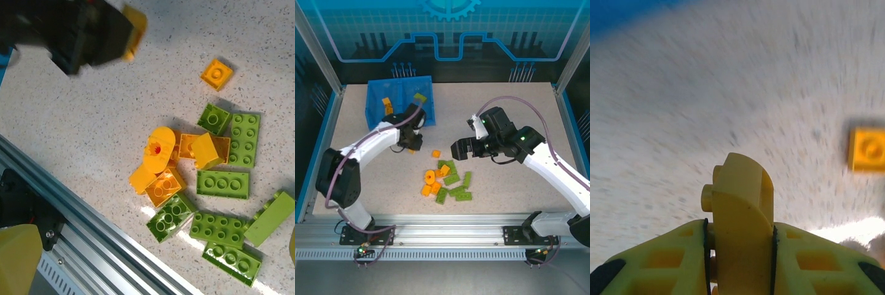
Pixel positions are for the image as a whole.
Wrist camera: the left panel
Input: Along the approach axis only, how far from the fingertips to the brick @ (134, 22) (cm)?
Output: ~21.2 centimetres
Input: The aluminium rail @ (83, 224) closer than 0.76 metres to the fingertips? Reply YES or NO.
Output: YES
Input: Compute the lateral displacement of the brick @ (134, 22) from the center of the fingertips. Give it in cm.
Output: 3.0 centimetres to the left
